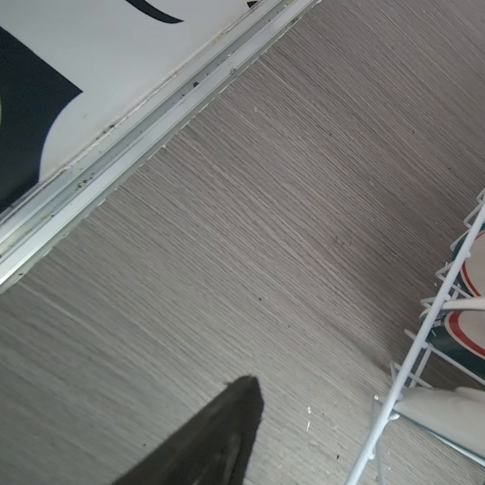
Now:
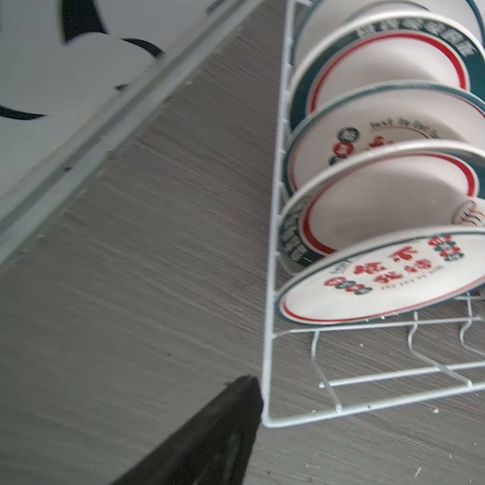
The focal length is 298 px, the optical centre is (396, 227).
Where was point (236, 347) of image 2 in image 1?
[326, 310]
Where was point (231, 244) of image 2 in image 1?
[336, 194]
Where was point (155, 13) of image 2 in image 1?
out of view
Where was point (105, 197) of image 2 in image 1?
[224, 116]
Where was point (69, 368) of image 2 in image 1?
[171, 288]
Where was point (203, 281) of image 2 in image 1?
[303, 228]
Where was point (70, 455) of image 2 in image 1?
[161, 375]
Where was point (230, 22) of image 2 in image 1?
out of view
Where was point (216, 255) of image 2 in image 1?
[319, 203]
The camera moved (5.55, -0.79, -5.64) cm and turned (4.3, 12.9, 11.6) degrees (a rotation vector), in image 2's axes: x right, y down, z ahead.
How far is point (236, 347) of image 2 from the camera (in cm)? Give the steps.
Match in image 1: (326, 310)
Lens distortion: small, but non-square pixels can throw off triangulation
Estimated depth ≈ 28.1 cm
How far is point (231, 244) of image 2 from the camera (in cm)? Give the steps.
Match in image 1: (336, 194)
Lens distortion: small
Corrected for the turn = (336, 194) rotated by (-4.3, -12.9, -11.6) degrees = (259, 236)
Parallax in x = 259 - 231 = 28 px
Pixels from centre = 259 - 396 = -137 px
Depth = (focal length * move right - pixels from centre * move ahead) / parallax = (298 * 5.55 - (-137) * (-5.64)) / 28 = (1653.9 - 772.68) / 28 = 881.22 / 28 = 31.5 cm
